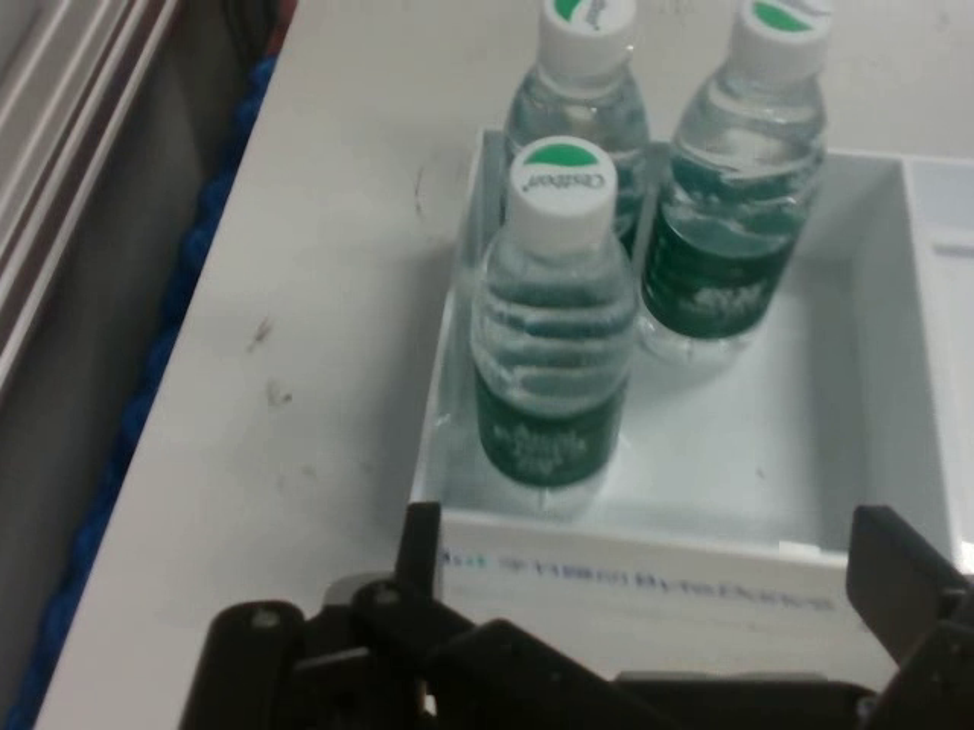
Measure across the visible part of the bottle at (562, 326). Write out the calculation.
Real size ≈ 5.5 cm
Endpoints: (473, 318), (633, 333)
Size in pixels = √((633 - 473)² + (333 - 318)²) = 161 px
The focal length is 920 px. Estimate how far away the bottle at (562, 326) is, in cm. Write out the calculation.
Distance = focal length · real size / size in pixels = 920 · 5.5 / 161 = 31.4 cm
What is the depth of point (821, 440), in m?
0.43
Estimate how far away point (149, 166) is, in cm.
88.5
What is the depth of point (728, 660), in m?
0.38
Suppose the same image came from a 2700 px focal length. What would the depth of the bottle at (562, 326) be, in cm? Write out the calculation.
Distance = focal length · real size / size in pixels = 2700 · 5.5 / 161 = 92.2 cm
